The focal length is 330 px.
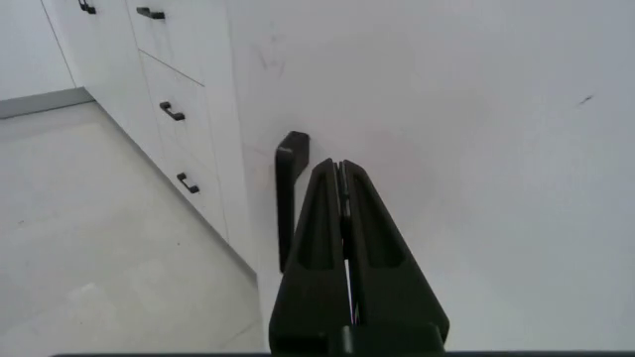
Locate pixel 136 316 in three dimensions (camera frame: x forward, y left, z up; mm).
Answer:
(825, 463, -348)

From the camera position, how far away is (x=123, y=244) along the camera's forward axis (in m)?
1.026

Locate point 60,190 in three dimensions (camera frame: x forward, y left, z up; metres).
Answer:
(1.244, 0.994, -0.040)

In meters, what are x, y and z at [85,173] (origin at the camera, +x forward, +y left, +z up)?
(1.342, 0.965, 0.031)

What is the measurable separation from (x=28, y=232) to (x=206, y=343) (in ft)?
2.596

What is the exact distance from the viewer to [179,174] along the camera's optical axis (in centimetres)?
104.2

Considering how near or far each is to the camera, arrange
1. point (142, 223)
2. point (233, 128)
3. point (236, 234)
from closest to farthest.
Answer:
point (233, 128) < point (236, 234) < point (142, 223)

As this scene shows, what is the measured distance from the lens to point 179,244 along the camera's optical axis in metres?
1.023

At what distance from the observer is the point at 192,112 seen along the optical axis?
769mm

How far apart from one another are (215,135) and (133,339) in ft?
1.755

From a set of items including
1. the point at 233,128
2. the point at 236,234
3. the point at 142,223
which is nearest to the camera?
the point at 233,128

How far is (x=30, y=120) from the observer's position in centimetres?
172.5

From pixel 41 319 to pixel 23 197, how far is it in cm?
62.4

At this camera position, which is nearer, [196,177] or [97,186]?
[196,177]

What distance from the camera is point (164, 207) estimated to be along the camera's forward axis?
1.164 meters

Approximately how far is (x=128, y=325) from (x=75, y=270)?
11.62 inches

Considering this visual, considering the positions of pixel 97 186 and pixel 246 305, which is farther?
pixel 97 186

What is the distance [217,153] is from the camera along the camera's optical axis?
72.8 centimetres

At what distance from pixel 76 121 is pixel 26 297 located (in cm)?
114.4

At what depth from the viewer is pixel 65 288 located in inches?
35.39

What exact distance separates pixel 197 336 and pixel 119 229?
1.708ft

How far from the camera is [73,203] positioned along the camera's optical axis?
1.187 meters

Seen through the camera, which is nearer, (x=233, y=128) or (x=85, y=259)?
(x=233, y=128)
